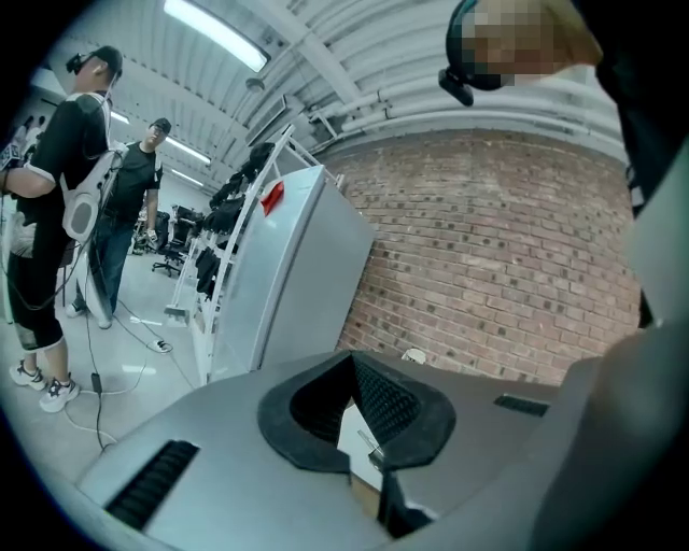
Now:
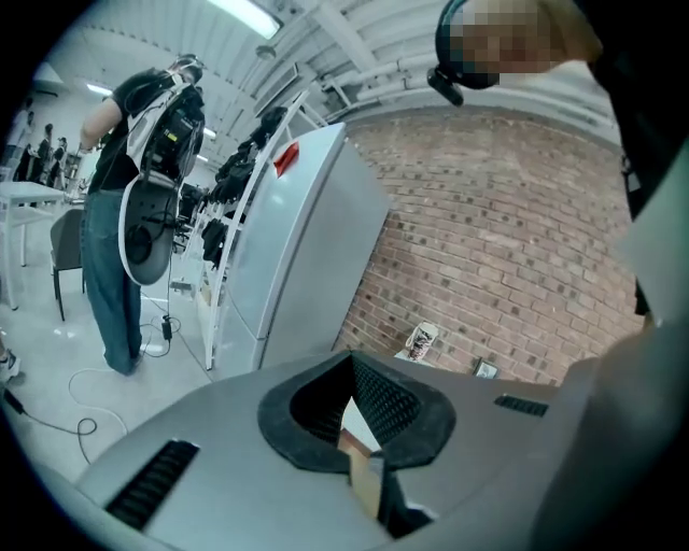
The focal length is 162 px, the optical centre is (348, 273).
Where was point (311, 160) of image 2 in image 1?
[295, 200]
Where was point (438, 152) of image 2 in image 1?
[420, 179]
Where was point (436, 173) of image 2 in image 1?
[418, 201]
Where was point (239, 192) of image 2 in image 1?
[230, 226]
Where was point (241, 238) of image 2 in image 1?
[233, 271]
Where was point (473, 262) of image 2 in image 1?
[457, 286]
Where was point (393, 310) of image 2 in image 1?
[382, 337]
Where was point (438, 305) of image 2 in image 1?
[425, 330]
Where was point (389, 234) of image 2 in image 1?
[375, 262]
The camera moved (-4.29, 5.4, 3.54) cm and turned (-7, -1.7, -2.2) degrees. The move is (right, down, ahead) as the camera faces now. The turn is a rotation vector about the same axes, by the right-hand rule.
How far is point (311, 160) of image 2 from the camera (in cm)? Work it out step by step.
Match in image 1: (295, 200)
Lens distortion: too large to triangulate
Estimated depth ~ 49.4 cm
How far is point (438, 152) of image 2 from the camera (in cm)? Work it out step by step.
Match in image 1: (420, 179)
Lens distortion: too large to triangulate
Estimated depth ~ 81.6 cm
